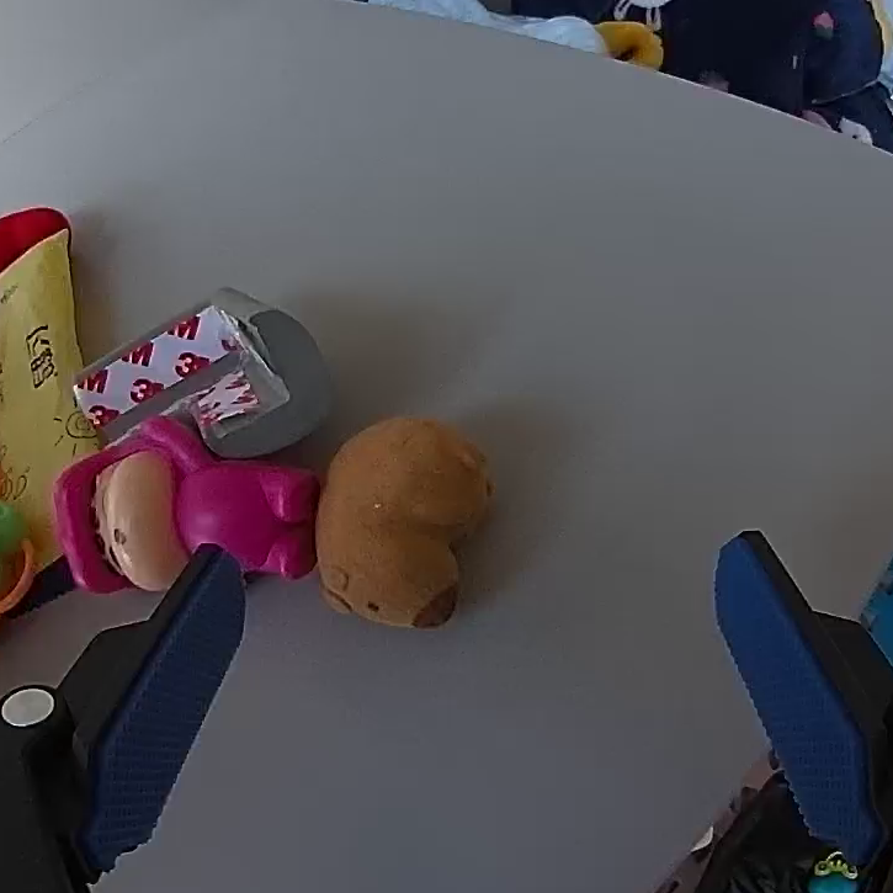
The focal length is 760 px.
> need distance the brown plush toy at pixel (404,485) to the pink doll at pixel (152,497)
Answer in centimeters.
around 5.6 cm
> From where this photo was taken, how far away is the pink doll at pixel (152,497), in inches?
around 6.0 in
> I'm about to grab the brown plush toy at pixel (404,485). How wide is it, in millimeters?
around 30 mm
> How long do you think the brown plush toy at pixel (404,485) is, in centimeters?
around 4.4 cm
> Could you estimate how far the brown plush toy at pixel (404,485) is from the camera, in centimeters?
around 15.3 cm
